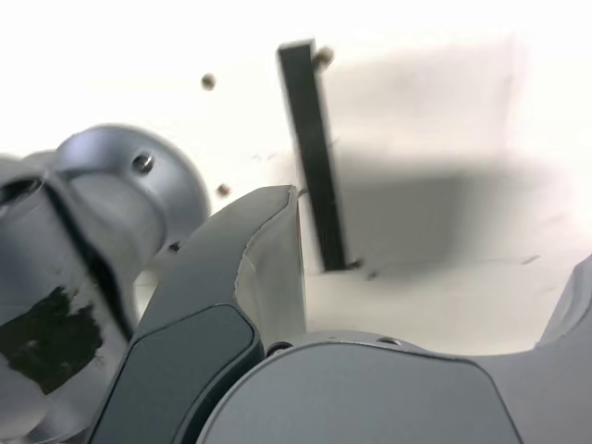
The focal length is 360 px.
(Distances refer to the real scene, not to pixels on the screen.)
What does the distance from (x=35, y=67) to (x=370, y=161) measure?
0.656 feet

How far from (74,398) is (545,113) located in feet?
0.862

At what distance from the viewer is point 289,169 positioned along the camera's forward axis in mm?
220

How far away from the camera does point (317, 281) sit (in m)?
0.264

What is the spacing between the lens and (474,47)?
173 millimetres

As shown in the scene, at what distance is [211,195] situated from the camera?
0.775 feet

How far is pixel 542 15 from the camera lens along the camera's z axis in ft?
0.536

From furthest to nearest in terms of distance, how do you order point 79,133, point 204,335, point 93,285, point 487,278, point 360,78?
1. point 487,278
2. point 79,133
3. point 360,78
4. point 93,285
5. point 204,335

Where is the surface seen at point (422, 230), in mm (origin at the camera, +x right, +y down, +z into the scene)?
(83, 5, 231)

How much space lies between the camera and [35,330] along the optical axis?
14.1 cm

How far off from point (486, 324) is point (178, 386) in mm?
266

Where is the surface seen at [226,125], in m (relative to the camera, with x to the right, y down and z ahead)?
(-0.039, -0.057, 0.210)

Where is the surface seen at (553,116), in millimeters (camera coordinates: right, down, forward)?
(135, -55, 185)

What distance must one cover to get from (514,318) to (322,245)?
0.152 meters

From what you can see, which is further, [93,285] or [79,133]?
[79,133]

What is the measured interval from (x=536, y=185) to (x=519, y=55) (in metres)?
0.074

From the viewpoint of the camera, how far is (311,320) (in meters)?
0.286

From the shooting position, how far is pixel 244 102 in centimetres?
20.1

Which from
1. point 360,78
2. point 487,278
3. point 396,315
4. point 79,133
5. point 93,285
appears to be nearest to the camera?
point 93,285

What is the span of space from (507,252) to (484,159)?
69 millimetres

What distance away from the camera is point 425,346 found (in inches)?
11.26

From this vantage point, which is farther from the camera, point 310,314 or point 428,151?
point 310,314

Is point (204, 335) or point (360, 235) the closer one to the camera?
point (204, 335)
